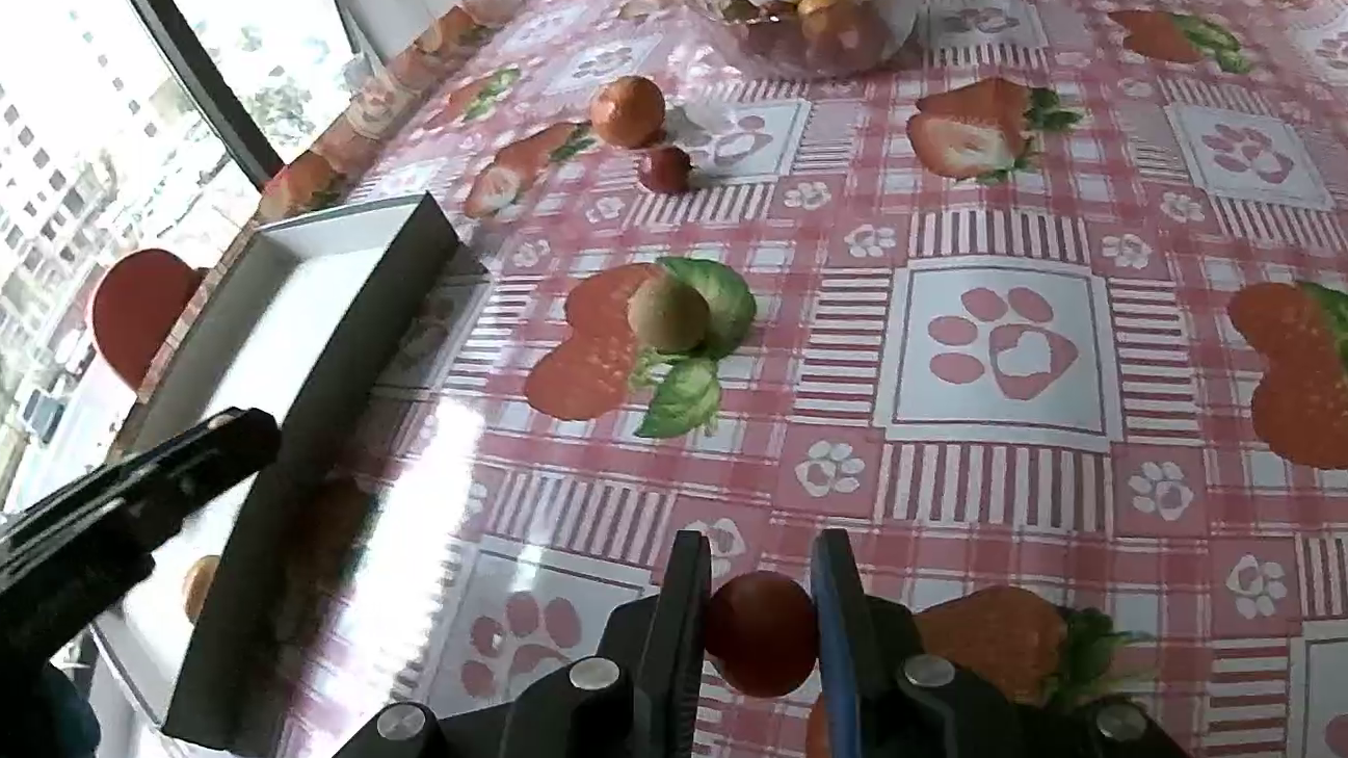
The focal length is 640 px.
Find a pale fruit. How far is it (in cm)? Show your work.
Pixel: (665, 312)
Edges: (632, 295), (704, 338)
Apparent size = sqrt((704 - 632)**2 + (338 - 295)**2) = 84 px
Physical size ~ 2.9 cm
Depth = focal length * physical size / apparent size = 640 * 2.9 / 84 = 22.1 cm
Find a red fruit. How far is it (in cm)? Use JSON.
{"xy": [758, 622], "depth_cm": 10.8}
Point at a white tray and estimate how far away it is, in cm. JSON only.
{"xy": [295, 335], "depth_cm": 31.5}
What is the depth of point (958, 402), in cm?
18.7
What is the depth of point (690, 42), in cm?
39.0
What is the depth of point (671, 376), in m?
0.222
